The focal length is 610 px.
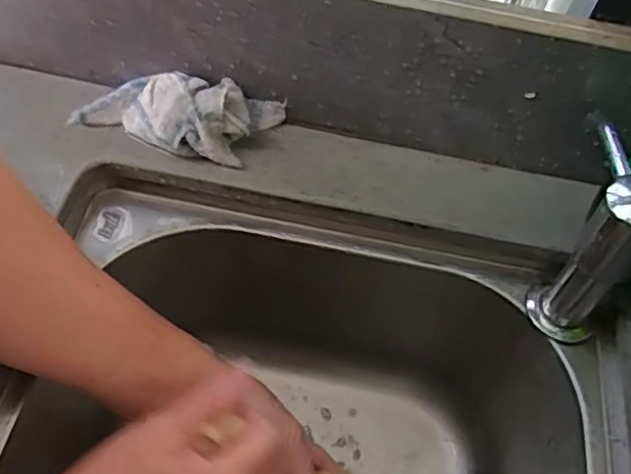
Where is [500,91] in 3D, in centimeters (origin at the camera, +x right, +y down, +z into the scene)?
(11.8, -9.3, 39.1)

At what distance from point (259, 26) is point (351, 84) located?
72 millimetres

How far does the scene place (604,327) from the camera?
417mm

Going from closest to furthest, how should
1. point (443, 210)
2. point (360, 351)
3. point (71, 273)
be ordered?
point (71, 273)
point (443, 210)
point (360, 351)

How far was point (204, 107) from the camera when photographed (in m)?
0.404

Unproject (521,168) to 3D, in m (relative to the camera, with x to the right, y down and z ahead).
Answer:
(0.150, -0.050, 0.447)

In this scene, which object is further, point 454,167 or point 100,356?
point 454,167

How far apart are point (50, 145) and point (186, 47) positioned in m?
0.116

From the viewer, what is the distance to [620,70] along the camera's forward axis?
36.4cm

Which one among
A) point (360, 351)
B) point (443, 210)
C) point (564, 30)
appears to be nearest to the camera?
point (564, 30)

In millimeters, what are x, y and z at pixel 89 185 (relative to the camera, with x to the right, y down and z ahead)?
(-157, -36, 427)

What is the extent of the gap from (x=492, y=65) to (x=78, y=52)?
0.917 ft

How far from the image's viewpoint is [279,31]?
0.384 meters

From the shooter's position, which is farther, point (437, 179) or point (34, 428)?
point (34, 428)

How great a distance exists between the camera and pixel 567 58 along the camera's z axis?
36.4 centimetres

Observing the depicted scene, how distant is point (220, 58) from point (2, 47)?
0.517 ft

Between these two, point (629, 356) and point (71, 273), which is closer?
point (71, 273)

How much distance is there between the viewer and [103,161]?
41.9cm

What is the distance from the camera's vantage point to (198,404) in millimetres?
311

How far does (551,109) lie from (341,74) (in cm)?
13.9

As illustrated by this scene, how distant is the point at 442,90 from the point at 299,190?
11.5 cm

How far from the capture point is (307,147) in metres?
0.442

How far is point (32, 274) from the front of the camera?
0.990ft
